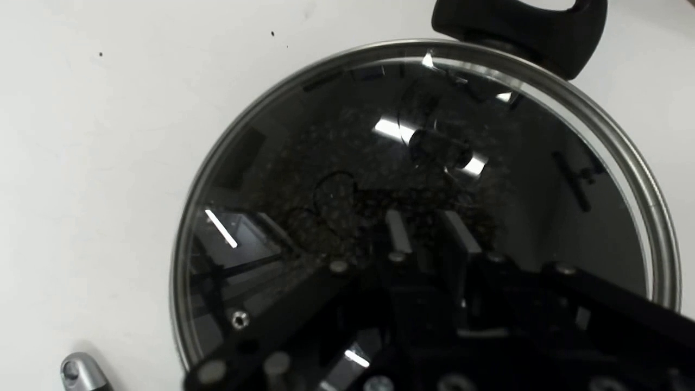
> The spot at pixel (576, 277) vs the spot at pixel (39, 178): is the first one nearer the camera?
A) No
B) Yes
B) Yes
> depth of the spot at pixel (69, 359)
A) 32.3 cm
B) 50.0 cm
A) 32.3 cm
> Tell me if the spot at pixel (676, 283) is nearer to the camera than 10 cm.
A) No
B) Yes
A) No
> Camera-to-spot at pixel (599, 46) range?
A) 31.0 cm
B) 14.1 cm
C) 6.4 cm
A) 31.0 cm
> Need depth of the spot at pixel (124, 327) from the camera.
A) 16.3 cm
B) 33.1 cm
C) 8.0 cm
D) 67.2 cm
B) 33.1 cm
